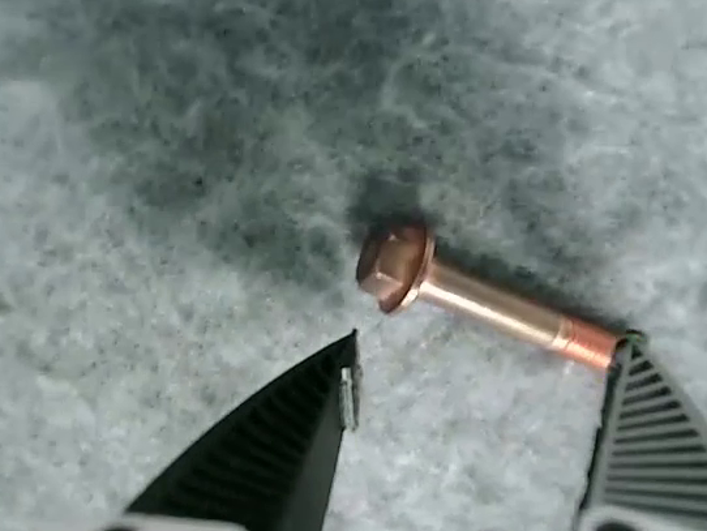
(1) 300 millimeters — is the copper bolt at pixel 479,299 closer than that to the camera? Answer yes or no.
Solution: yes
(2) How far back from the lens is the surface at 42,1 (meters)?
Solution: about 0.111 meters
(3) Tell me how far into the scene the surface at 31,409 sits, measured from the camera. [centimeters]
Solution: about 13.9 centimeters
